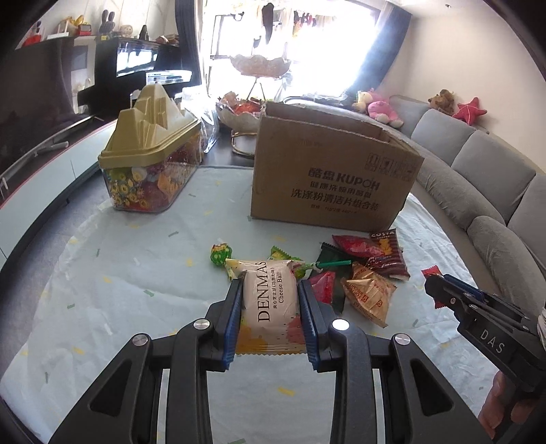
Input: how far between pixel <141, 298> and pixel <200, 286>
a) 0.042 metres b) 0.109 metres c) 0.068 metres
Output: c
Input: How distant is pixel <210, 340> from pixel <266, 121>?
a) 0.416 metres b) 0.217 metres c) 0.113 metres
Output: b
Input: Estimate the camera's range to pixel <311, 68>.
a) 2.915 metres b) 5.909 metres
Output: a
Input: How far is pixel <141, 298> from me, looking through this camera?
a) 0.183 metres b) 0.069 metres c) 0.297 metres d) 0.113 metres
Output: a
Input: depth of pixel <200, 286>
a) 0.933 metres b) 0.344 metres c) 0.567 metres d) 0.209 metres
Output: d
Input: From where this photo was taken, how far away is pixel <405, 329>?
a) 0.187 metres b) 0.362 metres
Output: a
